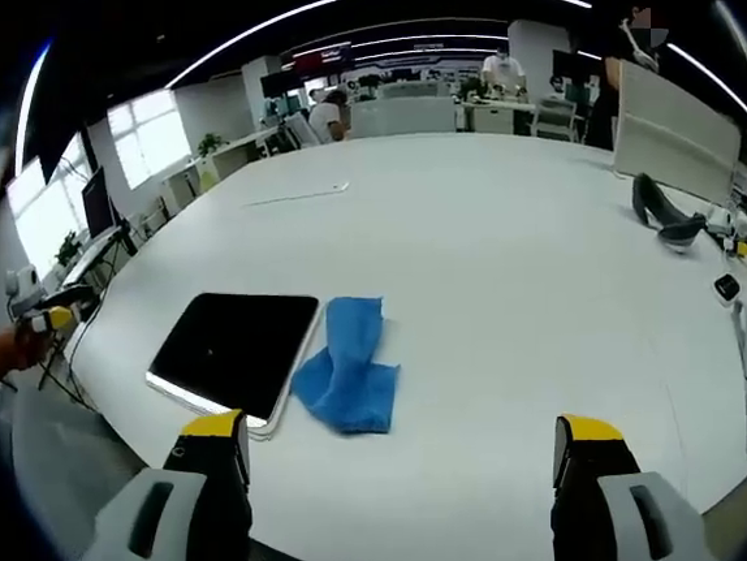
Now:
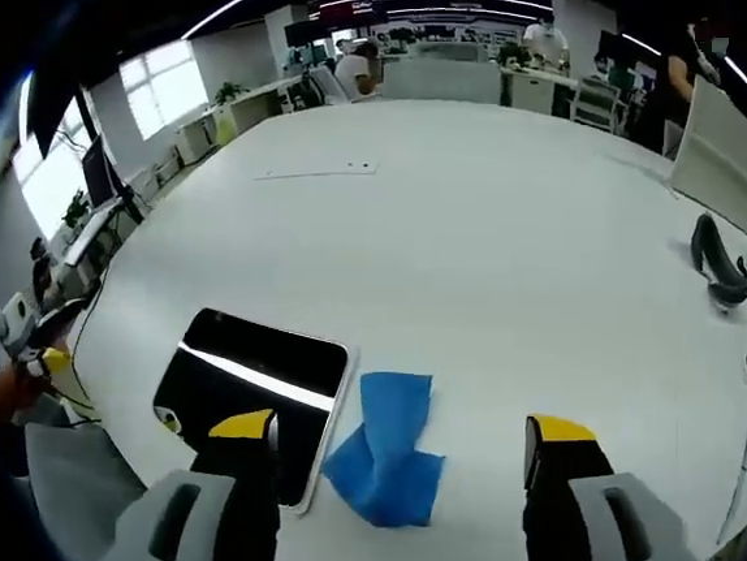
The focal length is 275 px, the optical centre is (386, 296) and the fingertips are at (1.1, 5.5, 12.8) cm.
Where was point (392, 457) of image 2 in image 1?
[349, 366]
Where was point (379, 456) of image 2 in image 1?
[338, 365]
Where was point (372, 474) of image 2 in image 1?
[331, 381]
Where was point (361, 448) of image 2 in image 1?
[323, 364]
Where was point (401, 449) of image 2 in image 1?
[357, 359]
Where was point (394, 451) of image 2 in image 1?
[351, 356]
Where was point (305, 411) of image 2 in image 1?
[278, 350]
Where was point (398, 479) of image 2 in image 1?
[357, 386]
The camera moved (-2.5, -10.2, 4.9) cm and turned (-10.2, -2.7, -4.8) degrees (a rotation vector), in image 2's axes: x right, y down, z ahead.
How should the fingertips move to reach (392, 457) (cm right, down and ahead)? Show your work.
Match in image 1: (349, 366)
Lens distortion: too large to triangulate
Depth ~ 16.9 cm
Right of the camera ~ 0.4 cm
Down from the camera ~ 11.4 cm
From the fingertips = (right, down, depth) - fingertips = (0.4, 11.4, 16.9) - (1.1, 5.5, 12.8) = (-0.7, 5.9, 4.1) cm
Is that point where the fingertips would close? no
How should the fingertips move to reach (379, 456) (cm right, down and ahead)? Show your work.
Match in image 1: (338, 365)
Lens distortion: too large to triangulate
Depth ~ 16.9 cm
Right of the camera ~ -0.5 cm
Down from the camera ~ 11.2 cm
From the fingertips = (right, down, depth) - fingertips = (-0.5, 11.2, 16.9) - (1.1, 5.5, 12.8) = (-1.6, 5.7, 4.1) cm
Is that point where the fingertips would close? no
